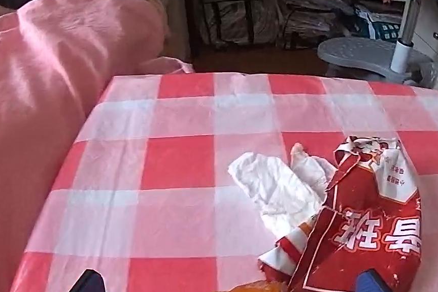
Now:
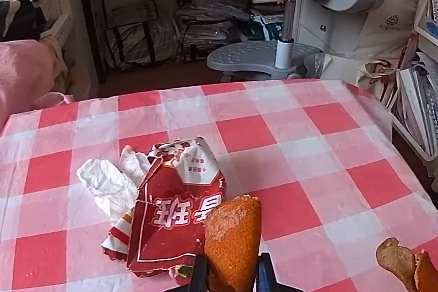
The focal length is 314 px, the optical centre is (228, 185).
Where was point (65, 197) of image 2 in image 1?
[210, 204]
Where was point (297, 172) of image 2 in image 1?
out of view
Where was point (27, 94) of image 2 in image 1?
[130, 55]
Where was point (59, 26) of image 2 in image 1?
out of view
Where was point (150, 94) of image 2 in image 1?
[309, 80]
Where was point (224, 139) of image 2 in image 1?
[409, 154]
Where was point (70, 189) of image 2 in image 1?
[218, 194]
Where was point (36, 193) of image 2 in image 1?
[161, 191]
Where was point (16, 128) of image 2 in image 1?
[124, 93]
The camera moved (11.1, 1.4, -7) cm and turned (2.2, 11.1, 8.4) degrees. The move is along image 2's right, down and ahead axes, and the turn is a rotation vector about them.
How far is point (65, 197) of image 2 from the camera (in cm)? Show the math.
In image 1: (210, 204)
Lens distortion: too large to triangulate
Depth ≈ 28.1 cm
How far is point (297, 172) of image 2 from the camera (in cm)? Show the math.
In image 1: out of view, so can't triangulate
Depth ≈ 31.0 cm
